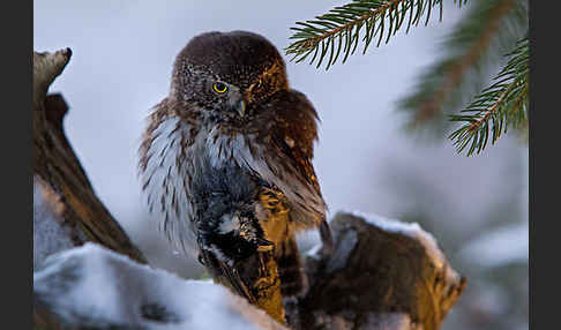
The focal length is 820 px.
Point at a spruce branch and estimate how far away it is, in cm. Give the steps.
Position in the image: (496, 105)
Endpoints: (461, 151), (529, 46)
Size in the image = sqrt((529 - 461)^2 + (151 - 46)^2) = 125 px
Actual size: about 7.8 cm
Distance from the camera = focal length * actual size / size in the image = 820 * 7.8 / 125 = 51.2 cm
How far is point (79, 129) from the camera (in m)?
0.641
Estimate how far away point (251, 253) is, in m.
0.528
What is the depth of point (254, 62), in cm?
52.3
